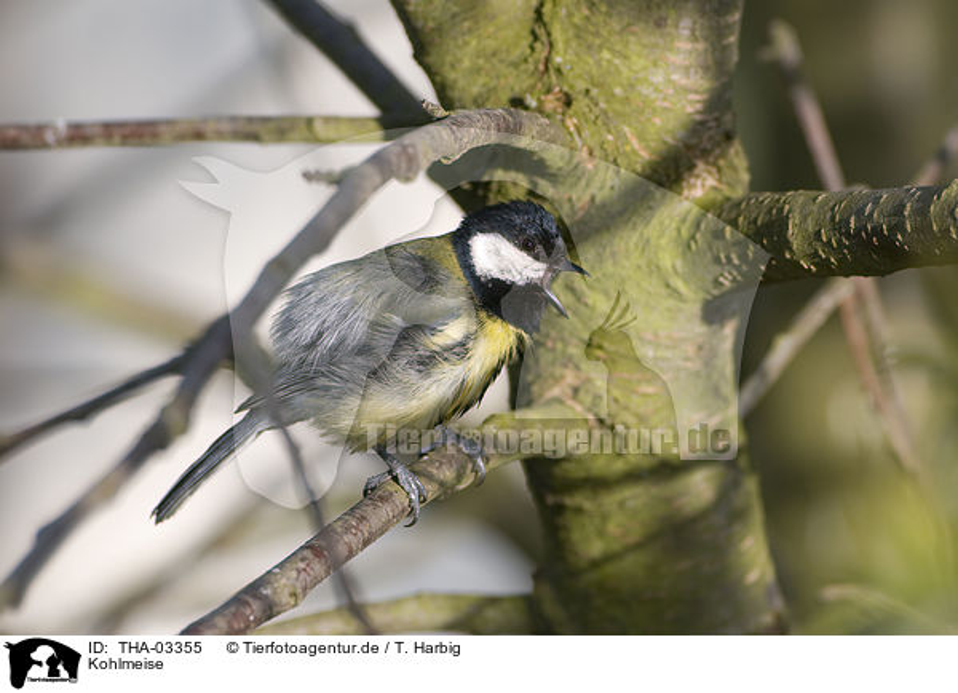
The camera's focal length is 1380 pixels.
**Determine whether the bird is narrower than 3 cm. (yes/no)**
no

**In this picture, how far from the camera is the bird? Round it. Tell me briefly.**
From where the picture was taken, the bird is about 35 cm away.

